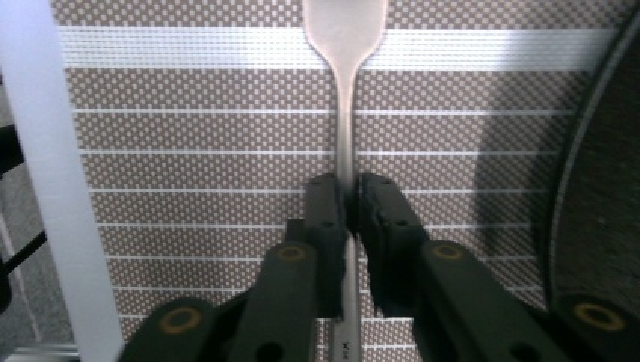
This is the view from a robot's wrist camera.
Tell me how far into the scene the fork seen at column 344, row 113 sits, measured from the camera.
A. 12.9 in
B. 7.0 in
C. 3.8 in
C
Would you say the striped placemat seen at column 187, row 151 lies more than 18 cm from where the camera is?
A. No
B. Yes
A
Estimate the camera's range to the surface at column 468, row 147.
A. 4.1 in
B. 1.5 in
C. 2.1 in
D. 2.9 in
A
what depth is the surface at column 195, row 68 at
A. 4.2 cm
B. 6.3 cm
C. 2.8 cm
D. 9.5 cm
D
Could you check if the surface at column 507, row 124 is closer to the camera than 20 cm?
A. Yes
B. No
A
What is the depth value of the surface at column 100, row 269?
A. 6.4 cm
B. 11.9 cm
B
